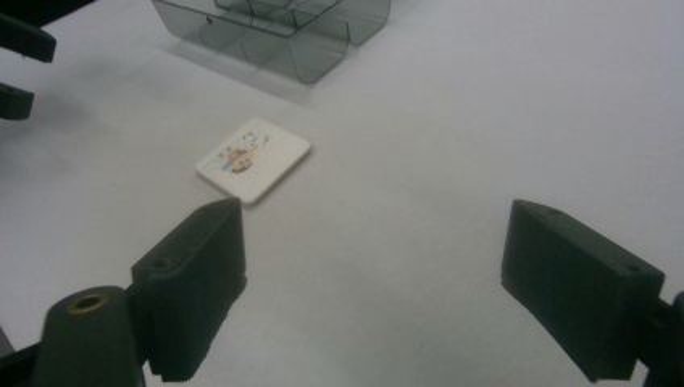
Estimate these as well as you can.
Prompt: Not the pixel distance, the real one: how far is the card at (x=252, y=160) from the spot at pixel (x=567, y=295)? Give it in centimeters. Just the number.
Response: 19.2

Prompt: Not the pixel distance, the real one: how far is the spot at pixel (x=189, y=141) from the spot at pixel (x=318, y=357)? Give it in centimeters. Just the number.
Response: 18.2

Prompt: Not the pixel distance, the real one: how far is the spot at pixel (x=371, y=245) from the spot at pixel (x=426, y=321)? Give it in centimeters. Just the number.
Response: 4.6

